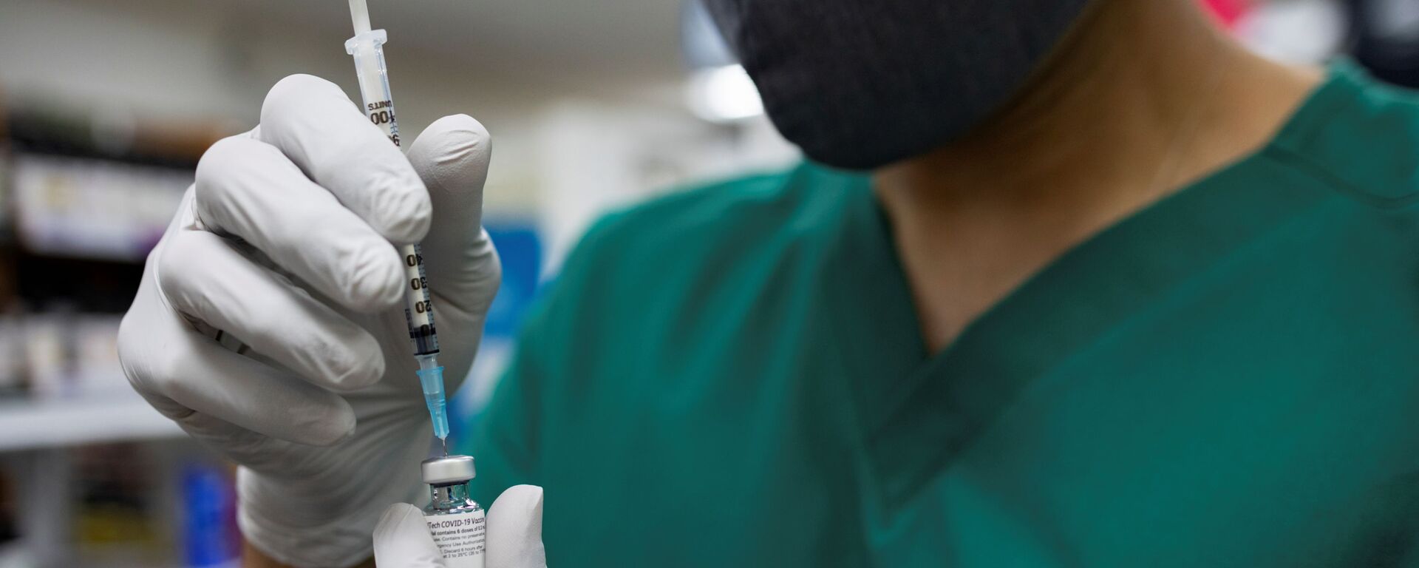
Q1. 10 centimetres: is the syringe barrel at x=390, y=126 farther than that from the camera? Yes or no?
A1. yes

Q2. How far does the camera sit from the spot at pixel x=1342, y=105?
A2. Its depth is about 35.4 centimetres.

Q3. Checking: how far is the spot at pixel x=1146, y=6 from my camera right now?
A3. The spot at pixel x=1146, y=6 sits about 37.6 centimetres away.

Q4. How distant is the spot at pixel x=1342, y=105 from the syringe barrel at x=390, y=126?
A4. Looks like 27.3 centimetres.

